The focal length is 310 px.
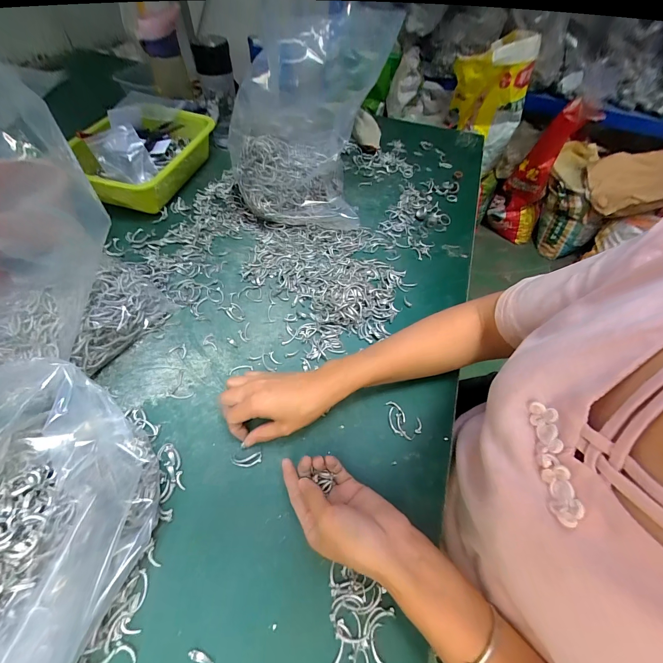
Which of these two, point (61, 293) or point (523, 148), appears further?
point (523, 148)

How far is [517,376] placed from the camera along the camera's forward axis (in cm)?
24.5

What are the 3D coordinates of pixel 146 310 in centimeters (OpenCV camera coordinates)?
(-25.5, -3.0, 43.1)

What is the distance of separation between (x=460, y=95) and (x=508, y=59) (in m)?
0.201

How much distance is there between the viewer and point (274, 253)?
0.522m

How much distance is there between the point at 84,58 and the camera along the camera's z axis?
0.853 meters

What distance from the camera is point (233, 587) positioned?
0.287m

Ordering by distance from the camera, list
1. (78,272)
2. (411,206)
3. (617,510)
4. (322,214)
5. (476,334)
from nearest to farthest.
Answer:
(617,510) → (476,334) → (78,272) → (322,214) → (411,206)

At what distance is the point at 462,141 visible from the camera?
2.610 ft

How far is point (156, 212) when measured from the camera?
0.579 meters

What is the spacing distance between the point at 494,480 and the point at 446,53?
6.257 ft

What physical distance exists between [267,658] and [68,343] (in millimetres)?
377

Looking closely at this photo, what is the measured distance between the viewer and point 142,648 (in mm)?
261

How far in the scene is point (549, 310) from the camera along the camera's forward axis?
279 mm

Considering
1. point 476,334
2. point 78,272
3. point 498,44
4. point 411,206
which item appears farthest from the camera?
point 498,44

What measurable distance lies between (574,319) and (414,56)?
5.637 ft

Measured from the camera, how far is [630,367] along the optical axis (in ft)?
0.606

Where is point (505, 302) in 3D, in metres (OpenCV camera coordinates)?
(0.186, -0.031, 0.334)

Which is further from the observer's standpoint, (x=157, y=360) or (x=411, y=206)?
(x=411, y=206)

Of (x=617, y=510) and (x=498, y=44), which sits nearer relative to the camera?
(x=617, y=510)

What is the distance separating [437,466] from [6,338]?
0.515 meters

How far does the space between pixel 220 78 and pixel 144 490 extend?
793 millimetres

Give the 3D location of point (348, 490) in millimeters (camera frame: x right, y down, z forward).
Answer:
(16, 156, 307)
